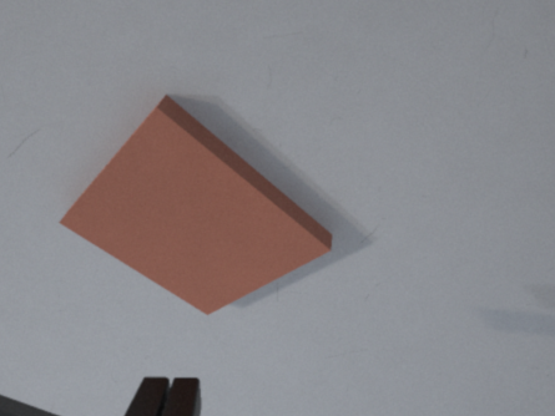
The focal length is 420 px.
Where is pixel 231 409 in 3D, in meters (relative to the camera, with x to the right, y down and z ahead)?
(-0.029, 0.124, 0.252)

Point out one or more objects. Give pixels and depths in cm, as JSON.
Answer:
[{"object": "tile", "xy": [193, 214], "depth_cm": 13.0}]

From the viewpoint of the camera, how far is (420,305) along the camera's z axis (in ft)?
0.507

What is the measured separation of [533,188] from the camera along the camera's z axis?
113 mm

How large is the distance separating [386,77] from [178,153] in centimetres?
5.7

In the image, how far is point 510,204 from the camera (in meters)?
0.118

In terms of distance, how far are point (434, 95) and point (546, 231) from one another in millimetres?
57

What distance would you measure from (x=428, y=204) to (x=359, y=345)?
8.4 centimetres

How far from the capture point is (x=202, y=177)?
119 mm

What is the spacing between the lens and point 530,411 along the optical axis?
0.195m

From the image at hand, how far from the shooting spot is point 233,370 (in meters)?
0.216

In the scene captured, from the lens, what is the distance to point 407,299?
0.503ft

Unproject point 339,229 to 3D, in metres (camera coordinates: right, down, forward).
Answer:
(0.020, 0.007, 0.135)

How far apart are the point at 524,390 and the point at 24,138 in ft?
0.726

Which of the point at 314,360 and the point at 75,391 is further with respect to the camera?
the point at 75,391

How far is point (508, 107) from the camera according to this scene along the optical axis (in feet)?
0.326
